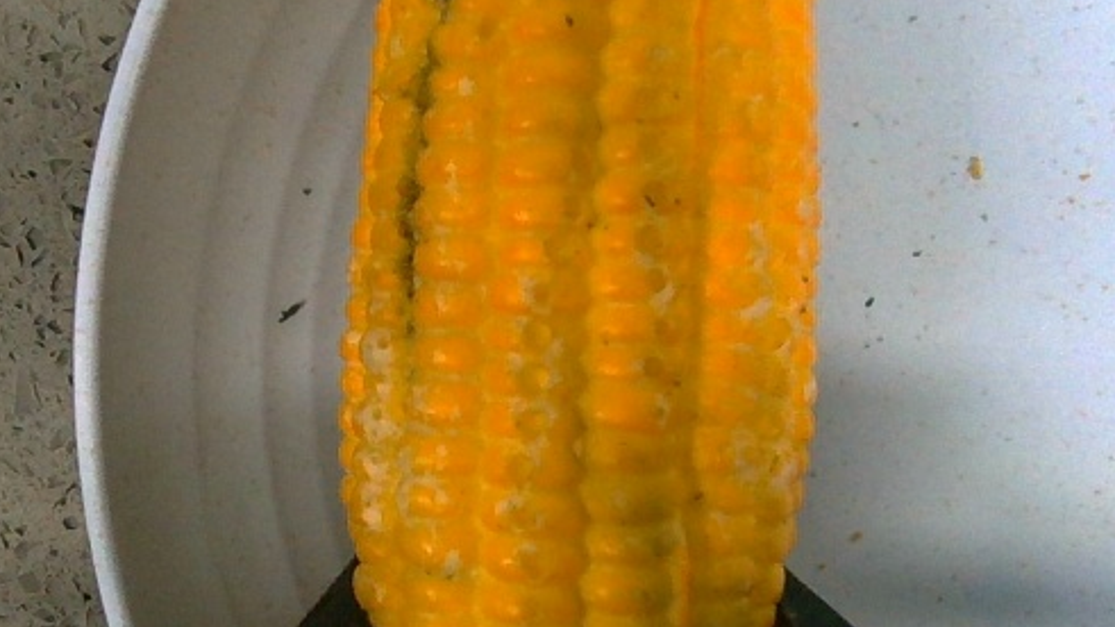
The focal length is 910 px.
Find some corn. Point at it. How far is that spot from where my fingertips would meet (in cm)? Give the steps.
Where the fingertips would meet: at (535, 571), depth ≈ 10.0 cm
Corn: at (577, 346), depth ≈ 7.5 cm
Forward = object depth − fingertip depth = 7.5 − 10.0 = -2.5 cm
Right of the fingertips ≈ 0.2 cm
Down from the fingertips ≈ -2.4 cm
Straight-line distance = √(forward² + right² + down²) = √((-2.5)² + 0.2² + (-2.4)²) = 3.5 cm
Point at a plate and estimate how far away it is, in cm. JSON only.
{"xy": [995, 525], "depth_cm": 11.8}
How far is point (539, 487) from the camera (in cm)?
7.6
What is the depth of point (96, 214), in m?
0.088
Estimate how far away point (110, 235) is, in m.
0.089
